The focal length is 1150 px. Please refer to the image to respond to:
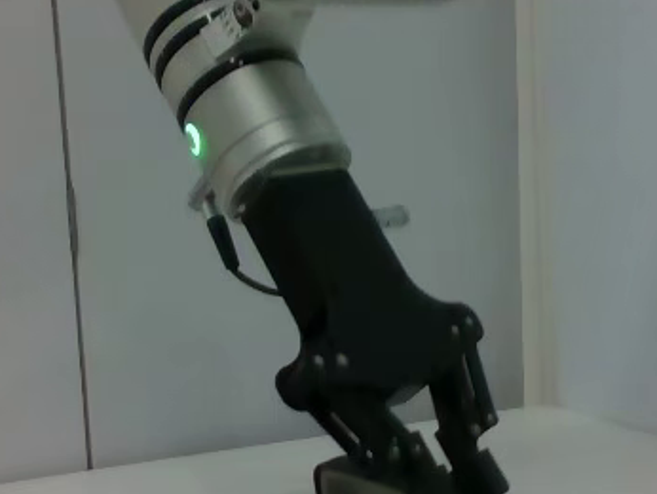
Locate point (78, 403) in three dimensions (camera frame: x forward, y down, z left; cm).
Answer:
(80.6, 11.0, 17.6)

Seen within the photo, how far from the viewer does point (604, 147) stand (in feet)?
2.78

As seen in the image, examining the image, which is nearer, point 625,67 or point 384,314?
point 384,314

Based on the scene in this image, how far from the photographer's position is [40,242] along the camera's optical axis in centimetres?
77.4

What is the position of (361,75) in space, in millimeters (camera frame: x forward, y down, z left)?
(867, -129, -25)

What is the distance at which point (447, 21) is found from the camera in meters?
0.89

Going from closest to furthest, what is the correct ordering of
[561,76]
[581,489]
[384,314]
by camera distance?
[384,314]
[581,489]
[561,76]

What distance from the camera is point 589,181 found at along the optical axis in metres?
0.87

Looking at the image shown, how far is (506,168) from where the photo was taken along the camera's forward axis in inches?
36.86

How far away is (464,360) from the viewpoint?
0.40 meters

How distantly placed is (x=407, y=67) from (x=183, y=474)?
1.140 ft

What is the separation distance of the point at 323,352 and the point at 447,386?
0.169ft

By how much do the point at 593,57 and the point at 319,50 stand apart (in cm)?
19.9

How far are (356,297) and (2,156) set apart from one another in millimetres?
429

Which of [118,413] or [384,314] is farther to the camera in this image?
[118,413]

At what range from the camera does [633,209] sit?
2.709ft

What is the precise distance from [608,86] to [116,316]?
38.8cm

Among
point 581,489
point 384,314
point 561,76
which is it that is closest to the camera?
point 384,314

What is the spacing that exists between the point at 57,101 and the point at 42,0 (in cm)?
6.4

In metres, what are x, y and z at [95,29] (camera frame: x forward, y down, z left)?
(0.769, -0.144, 0.154)

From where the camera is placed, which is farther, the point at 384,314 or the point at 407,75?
the point at 407,75

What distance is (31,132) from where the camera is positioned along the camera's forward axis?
0.76m

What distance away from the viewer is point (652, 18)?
78.7cm
